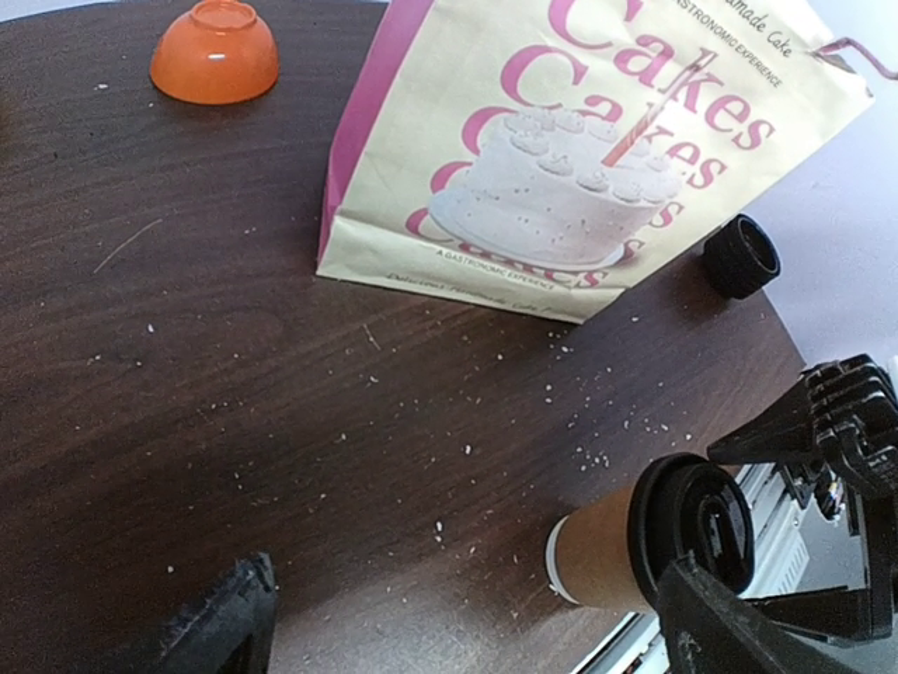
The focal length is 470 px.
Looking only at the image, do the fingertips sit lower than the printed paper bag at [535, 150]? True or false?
true
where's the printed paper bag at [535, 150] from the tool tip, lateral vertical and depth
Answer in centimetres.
2.9 right; 8.5 up; 15.1 forward
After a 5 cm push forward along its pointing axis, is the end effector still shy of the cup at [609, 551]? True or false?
true
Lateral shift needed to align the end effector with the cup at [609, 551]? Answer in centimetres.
6.8 right
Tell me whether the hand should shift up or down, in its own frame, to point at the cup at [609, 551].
down
